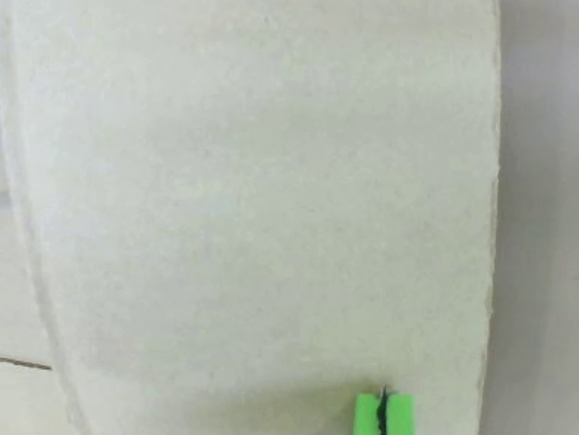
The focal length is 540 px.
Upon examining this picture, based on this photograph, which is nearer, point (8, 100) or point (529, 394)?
point (8, 100)

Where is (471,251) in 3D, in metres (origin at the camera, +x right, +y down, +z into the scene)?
(0.045, 0.008, 0.127)

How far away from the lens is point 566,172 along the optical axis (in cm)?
17.9

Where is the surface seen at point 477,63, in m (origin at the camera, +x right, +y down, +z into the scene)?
(0.042, -0.037, 0.114)

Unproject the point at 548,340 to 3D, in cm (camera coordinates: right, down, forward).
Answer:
(10.7, 5.0, 19.7)

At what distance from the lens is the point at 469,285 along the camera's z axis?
0.129 m

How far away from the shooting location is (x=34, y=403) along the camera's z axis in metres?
0.267

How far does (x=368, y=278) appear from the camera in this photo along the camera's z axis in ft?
0.426

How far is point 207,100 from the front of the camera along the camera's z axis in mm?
119

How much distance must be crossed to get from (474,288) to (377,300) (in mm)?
25

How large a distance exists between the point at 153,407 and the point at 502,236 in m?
0.139

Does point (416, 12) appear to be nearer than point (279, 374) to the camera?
Yes

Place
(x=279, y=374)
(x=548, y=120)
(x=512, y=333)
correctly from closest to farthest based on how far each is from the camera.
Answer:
(x=279, y=374) → (x=548, y=120) → (x=512, y=333)

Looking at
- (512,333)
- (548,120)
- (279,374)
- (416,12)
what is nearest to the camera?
(416,12)

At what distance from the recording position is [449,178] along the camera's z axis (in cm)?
12.2

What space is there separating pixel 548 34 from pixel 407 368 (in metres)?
0.128

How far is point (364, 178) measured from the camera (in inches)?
4.84

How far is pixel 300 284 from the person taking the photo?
0.130 meters

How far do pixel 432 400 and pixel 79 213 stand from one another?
10.7cm

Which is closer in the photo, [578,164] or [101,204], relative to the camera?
[101,204]

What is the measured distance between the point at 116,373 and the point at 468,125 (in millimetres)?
111

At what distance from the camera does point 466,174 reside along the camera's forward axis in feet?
0.398
